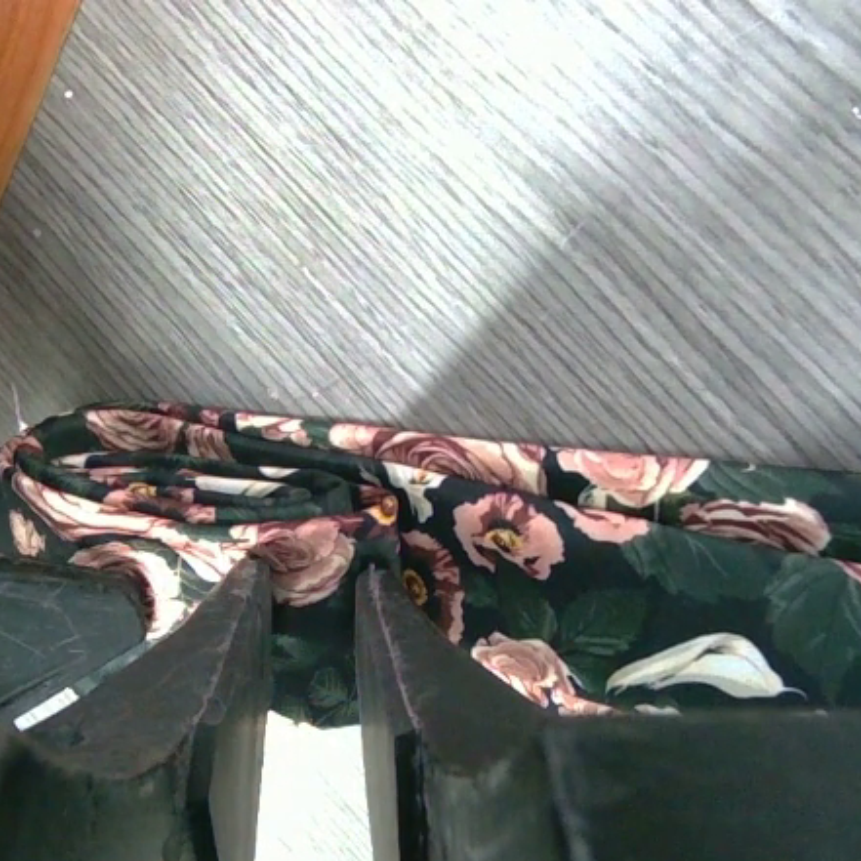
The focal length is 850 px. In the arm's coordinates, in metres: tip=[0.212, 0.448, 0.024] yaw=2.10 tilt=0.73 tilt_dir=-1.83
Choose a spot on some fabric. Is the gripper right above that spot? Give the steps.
Fabric: pixel (653, 584)
Where the gripper would land: (312, 581)
Gap right in the picture ~ 0.056 m
Gap up in the picture ~ 0.015 m
Picture right, in the arm's axes = (cos(yaw), sin(yaw)) = (cos(2.10), sin(2.10)) = (-0.505, 0.863)
Picture up, in the arm's axes = (-sin(yaw), cos(yaw)) = (-0.863, -0.505)
Move = gap right * picture right + gap up * picture up = 0.056 * (-0.505, 0.863) + 0.015 * (-0.863, -0.505) = (-0.041, 0.041) m
Goal = tip + move = (0.212, 0.448) + (-0.041, 0.041) = (0.171, 0.489) m
Distance to move = sqrt((-0.041)**2 + 0.041**2) = 0.058 m
Lined up (within 0.02 m)? 0.058 >= 0.02, so no
